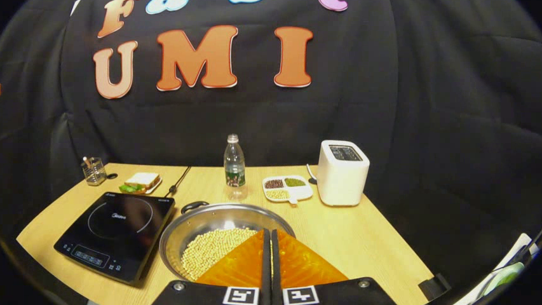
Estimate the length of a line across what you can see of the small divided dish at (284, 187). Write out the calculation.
Actual span ≈ 15.3 cm
Edge pixels: (263, 189), (311, 189)
Span in pixels = 311 − 263 = 48 px
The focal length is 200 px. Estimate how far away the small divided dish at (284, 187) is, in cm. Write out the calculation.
Depth = focal length × actual span ÷ span in pixels = 200 × 15.3 ÷ 48 = 63.8 cm
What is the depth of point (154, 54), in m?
0.703
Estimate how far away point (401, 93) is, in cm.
79.4
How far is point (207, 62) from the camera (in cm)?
75.7
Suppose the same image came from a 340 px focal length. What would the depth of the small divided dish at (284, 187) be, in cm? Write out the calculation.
Depth = focal length × actual span ÷ span in pixels = 340 × 15.3 ÷ 48 = 108.4 cm
